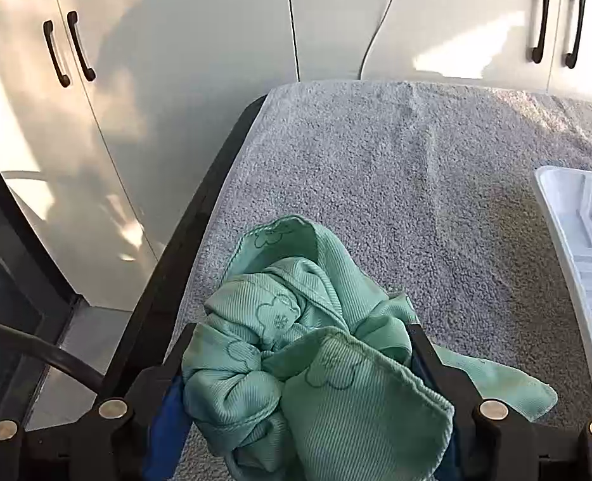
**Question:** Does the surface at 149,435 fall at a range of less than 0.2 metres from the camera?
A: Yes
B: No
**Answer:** A

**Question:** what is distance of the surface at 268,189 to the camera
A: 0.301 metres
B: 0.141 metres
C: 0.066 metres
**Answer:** A

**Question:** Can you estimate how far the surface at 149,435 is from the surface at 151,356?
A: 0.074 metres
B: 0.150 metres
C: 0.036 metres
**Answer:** B

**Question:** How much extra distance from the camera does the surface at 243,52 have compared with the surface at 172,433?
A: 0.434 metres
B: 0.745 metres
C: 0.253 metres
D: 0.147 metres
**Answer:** A

